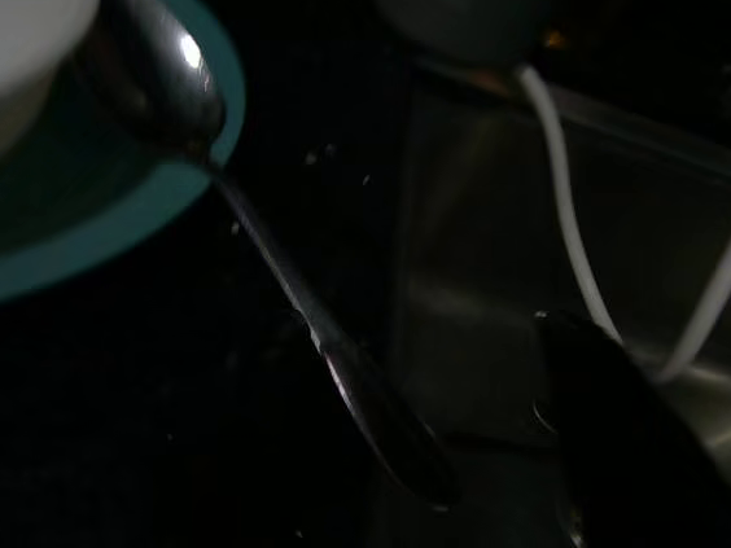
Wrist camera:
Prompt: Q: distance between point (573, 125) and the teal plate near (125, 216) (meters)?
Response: approx 0.303 meters

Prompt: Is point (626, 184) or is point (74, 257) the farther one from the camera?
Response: Farther: point (626, 184)

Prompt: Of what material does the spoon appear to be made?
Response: Shiny metal

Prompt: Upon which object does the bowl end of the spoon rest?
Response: The bowl end of the spoon rests on the teal plate.

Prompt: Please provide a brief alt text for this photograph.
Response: A dimly lit view of a spoon on a dark surface, with tableware and a pale cord nearby.

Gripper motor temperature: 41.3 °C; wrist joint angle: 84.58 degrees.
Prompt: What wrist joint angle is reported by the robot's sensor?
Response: The reported wrist joint angle is 84.58 degrees.

